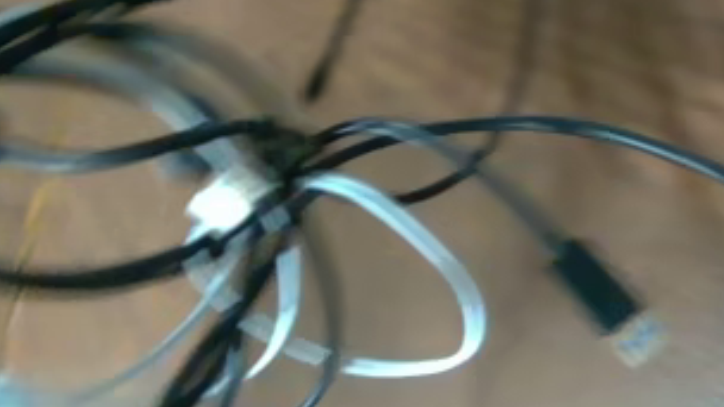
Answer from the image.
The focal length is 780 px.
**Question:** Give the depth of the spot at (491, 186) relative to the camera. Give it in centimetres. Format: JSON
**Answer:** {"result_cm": 34.4}

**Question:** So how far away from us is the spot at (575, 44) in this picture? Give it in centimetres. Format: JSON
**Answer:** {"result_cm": 31.7}

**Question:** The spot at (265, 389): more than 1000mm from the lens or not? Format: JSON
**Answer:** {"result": false}

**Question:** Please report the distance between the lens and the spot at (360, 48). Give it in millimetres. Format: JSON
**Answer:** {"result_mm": 452}

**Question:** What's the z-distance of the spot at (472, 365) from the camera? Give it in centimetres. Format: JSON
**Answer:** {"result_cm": 33.2}

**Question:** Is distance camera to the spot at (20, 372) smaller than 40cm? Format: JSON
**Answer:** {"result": false}

